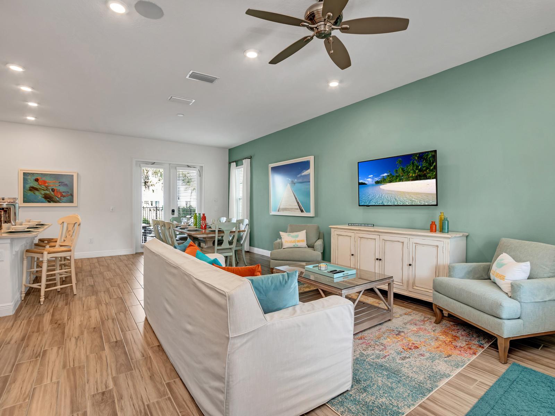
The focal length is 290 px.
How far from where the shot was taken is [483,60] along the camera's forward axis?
319 centimetres

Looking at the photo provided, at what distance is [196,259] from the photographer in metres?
2.08

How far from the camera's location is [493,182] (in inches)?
123

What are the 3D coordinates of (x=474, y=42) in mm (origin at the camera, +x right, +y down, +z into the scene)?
(1969, -1656, 2879)

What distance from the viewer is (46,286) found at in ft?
13.7

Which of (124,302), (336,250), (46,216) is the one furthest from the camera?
(46,216)

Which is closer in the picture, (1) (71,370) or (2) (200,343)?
(2) (200,343)

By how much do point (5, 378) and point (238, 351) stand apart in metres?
1.88

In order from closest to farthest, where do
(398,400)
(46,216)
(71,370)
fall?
(398,400) → (71,370) → (46,216)

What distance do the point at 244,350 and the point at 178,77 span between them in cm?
339

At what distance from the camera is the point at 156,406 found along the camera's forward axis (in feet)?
5.70

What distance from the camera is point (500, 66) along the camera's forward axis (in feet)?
10.0

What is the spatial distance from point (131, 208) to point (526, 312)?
7140 millimetres

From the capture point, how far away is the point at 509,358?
228 centimetres

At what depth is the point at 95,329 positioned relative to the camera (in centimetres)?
280

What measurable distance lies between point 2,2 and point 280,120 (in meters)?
3.97

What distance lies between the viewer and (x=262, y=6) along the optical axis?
2.40 m

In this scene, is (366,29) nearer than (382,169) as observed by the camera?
Yes

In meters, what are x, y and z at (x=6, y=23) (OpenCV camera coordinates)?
(-2.39, -1.63, 2.54)

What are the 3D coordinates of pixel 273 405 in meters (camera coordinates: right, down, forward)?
(-0.02, 1.03, 1.51)

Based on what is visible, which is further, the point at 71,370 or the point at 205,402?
the point at 71,370

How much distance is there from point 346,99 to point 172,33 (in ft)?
8.84

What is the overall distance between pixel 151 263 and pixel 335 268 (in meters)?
1.88
